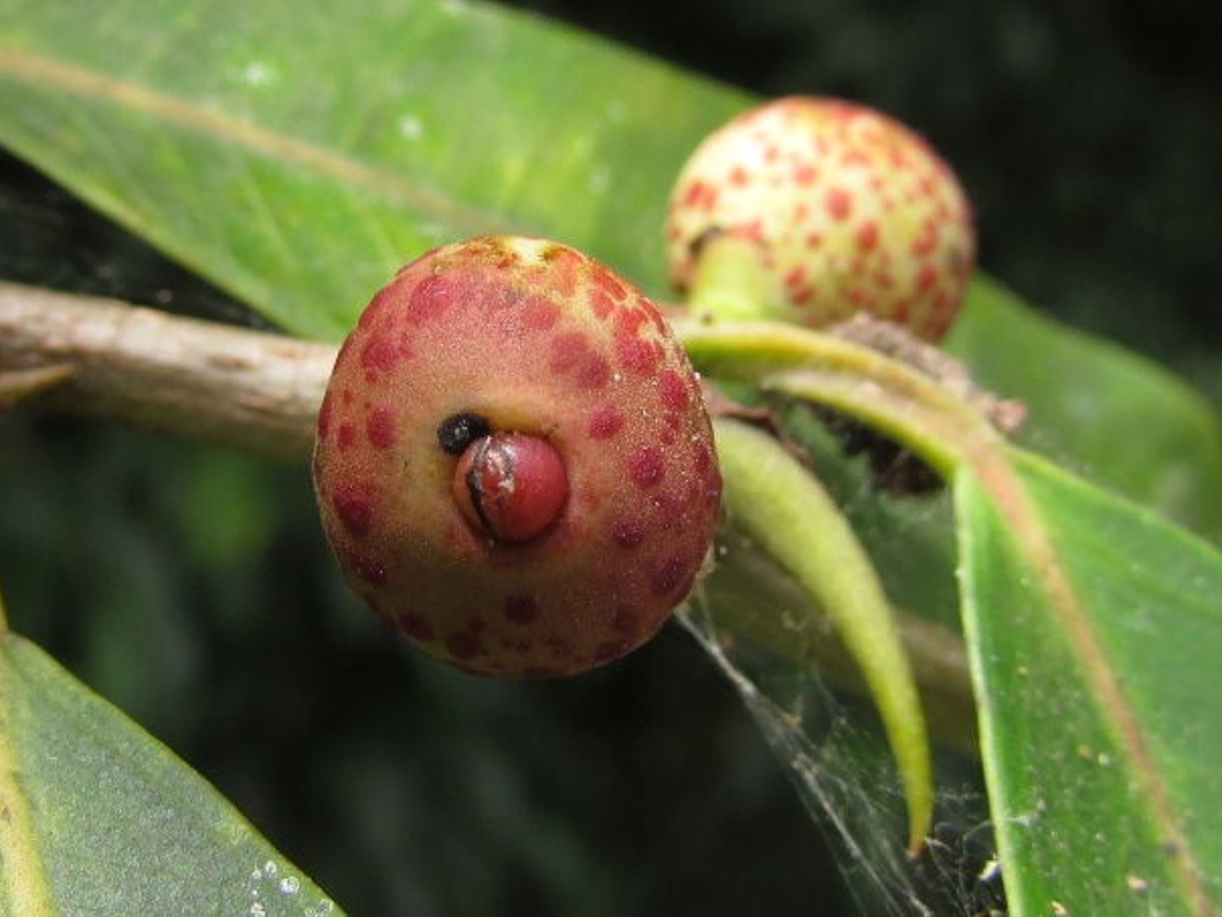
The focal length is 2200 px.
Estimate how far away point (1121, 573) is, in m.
0.075
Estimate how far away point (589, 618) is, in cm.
6.3
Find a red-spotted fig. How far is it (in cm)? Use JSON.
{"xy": [516, 460], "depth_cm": 6.0}
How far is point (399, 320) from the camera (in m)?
0.063
